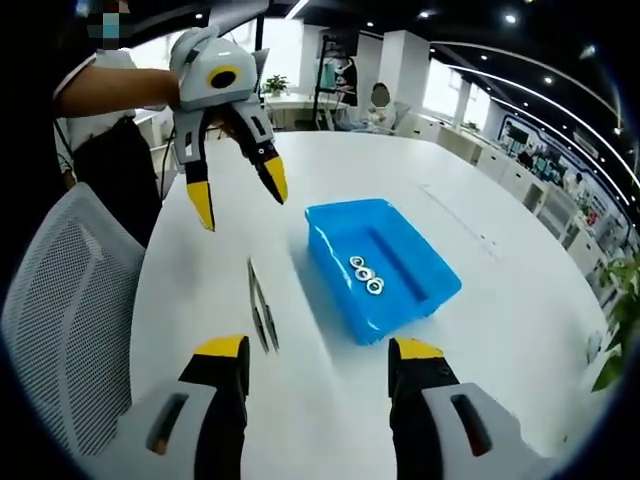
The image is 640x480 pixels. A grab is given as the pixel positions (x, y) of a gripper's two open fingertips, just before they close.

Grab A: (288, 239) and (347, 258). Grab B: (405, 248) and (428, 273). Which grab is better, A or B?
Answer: A

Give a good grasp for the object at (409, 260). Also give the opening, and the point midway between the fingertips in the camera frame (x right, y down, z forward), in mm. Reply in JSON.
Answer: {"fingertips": [[312, 286], [356, 281]], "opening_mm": 48, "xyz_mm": [14, 40, 214]}

